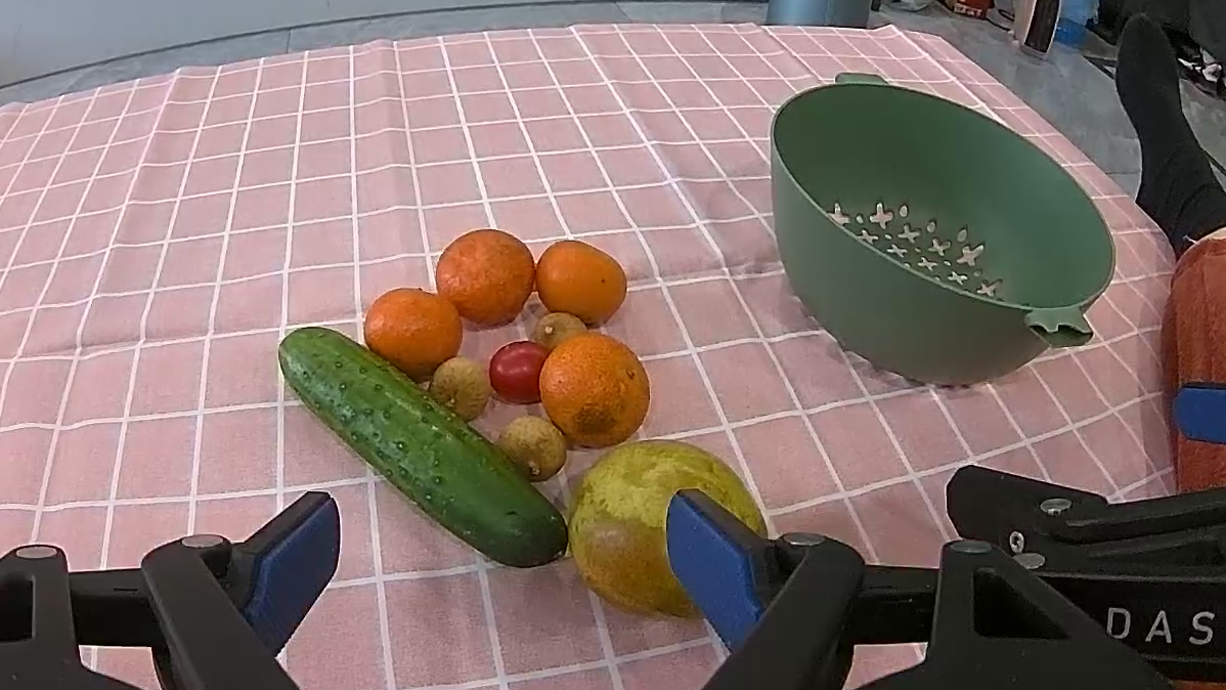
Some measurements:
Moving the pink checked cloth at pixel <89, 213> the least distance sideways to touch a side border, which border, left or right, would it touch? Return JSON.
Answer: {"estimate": "left"}
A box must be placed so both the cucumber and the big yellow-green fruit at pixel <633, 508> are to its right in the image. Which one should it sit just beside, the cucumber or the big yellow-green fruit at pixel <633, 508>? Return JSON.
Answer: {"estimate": "the cucumber"}
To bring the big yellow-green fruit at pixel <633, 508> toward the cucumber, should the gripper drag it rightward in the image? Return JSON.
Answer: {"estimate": "no"}
